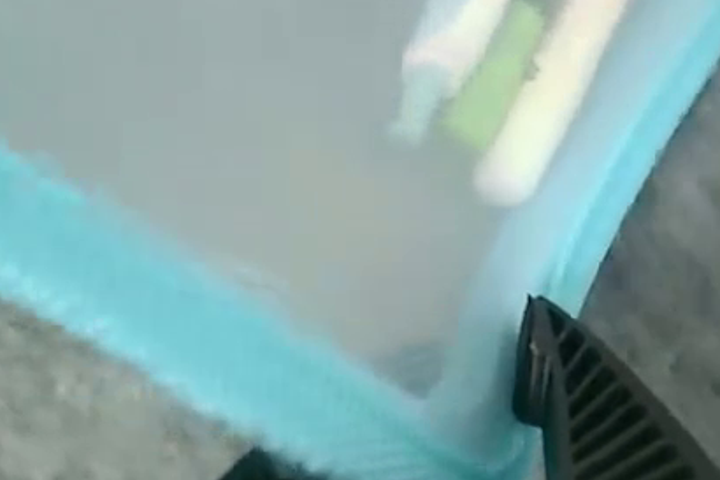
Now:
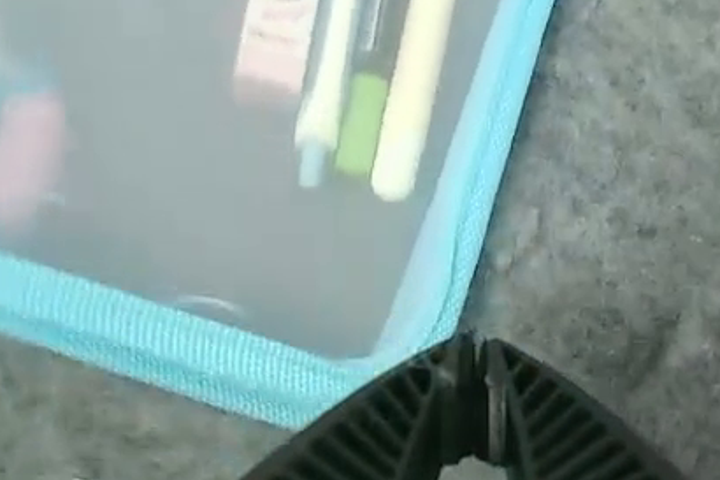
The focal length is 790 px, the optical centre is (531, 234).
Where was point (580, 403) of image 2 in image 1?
on the gripper
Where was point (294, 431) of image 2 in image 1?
out of view
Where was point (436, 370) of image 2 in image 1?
on the gripper
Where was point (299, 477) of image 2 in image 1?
on the gripper
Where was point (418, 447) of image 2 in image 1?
on the gripper
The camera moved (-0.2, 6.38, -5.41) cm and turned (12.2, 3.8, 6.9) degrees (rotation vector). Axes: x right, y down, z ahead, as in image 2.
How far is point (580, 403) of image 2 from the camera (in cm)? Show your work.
Same point in image 1: it moves with the camera, so can't triangulate
Depth by eye ≈ 11.1 cm
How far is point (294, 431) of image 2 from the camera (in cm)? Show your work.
Same point in image 1: out of view, so can't triangulate
Depth by eye ≈ 18.5 cm
